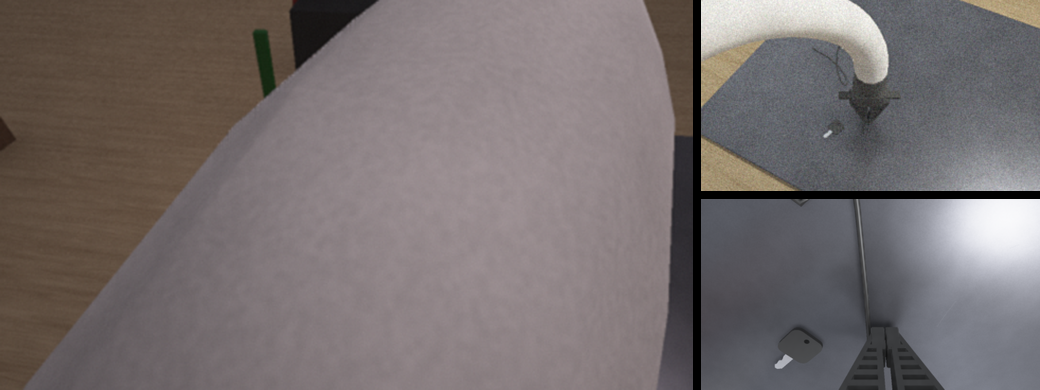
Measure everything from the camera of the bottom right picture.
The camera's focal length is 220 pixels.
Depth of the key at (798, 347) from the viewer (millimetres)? 158
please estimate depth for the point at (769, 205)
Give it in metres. 0.113
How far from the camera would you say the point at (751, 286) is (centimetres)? 13.7
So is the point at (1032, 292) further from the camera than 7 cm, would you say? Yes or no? yes
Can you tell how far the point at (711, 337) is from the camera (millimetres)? 157
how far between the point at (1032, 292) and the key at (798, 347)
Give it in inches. 6.4
